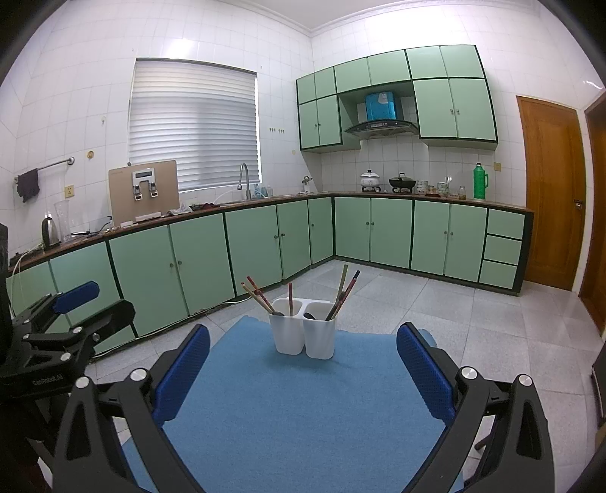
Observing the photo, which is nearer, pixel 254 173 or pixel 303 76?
pixel 254 173

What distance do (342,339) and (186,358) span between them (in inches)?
21.28

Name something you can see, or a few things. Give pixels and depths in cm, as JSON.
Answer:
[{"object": "grey tiled floor", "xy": [492, 334], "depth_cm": 110.8}]

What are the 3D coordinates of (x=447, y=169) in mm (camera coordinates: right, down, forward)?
(1610, -986, 2082)

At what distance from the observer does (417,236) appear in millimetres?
2055

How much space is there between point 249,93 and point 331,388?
2791mm

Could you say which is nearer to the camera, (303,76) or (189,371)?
(189,371)

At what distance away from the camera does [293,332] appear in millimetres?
502

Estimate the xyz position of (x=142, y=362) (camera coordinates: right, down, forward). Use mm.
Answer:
(-1000, 651, 1089)

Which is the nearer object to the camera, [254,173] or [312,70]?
[254,173]

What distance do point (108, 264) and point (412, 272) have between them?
8.440ft

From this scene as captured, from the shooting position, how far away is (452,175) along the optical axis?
206.3 centimetres

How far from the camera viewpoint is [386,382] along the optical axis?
0.418 meters

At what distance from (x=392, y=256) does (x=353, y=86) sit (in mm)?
1974

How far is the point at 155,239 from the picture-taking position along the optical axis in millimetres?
1280

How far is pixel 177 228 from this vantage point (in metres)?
1.384

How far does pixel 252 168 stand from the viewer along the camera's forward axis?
237.7cm

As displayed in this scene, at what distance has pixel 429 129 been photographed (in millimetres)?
1727
